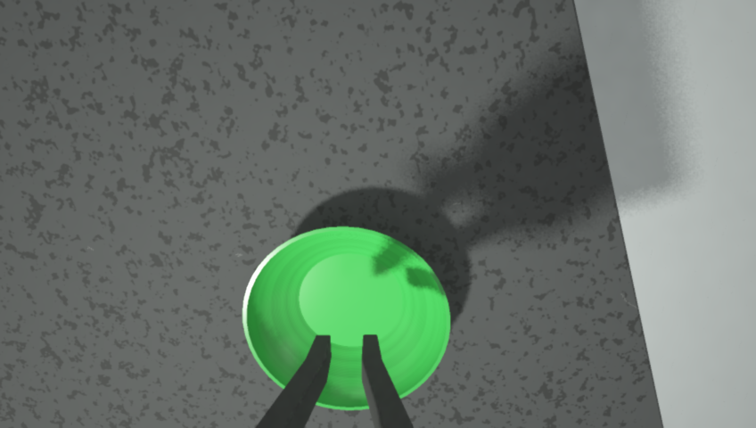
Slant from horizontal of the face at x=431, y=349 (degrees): 56°
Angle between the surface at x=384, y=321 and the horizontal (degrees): 0°
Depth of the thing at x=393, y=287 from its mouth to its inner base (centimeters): 2.5 cm
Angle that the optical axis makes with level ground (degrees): 74°
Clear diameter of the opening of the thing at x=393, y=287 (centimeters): 10.6 cm
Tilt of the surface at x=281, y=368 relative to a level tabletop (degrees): 58°
